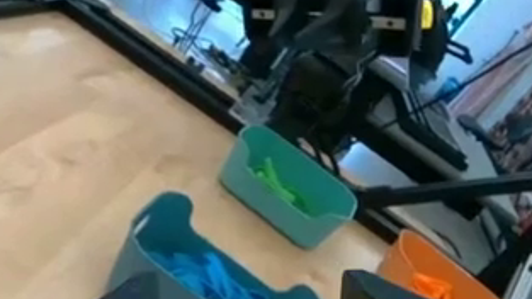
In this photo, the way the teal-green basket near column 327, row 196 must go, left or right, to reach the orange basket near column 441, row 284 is right.
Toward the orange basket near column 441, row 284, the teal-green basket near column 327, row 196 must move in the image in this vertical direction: down.
